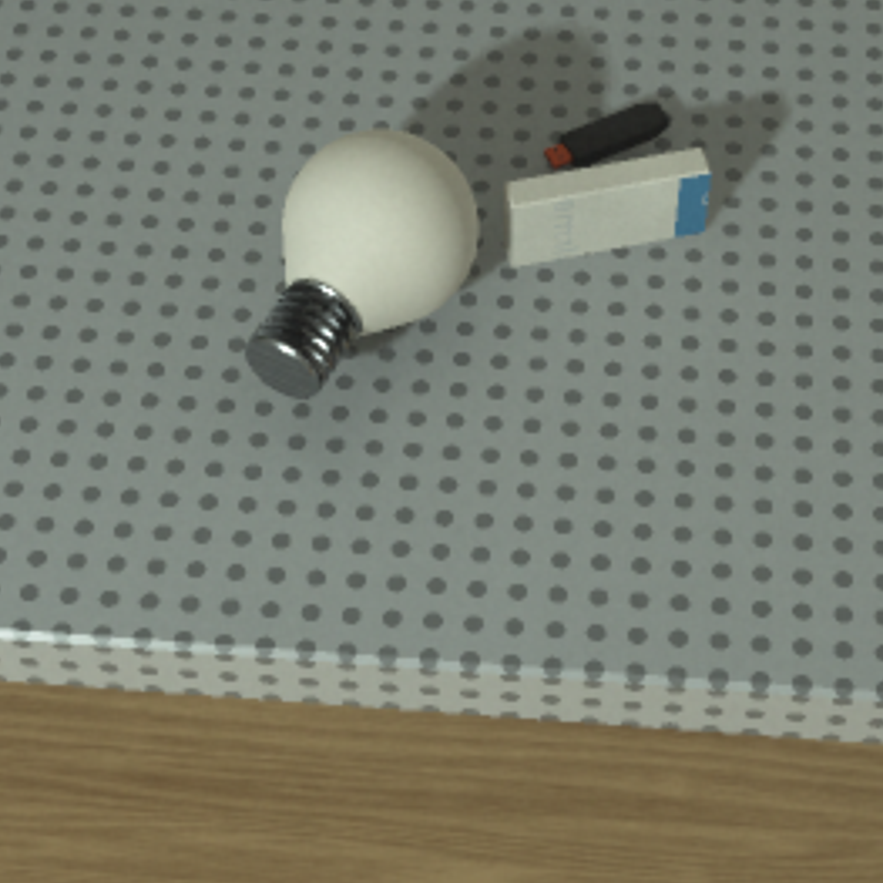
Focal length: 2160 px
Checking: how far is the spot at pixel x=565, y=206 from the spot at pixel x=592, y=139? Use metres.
0.05
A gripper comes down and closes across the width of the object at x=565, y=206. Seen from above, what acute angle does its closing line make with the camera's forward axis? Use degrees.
13
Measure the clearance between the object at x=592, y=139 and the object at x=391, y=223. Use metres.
0.05
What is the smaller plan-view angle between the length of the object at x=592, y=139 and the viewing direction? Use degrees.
65
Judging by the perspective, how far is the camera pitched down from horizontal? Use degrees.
55
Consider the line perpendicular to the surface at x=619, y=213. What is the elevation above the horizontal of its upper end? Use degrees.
0
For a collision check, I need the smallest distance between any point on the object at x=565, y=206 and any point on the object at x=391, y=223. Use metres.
0.01
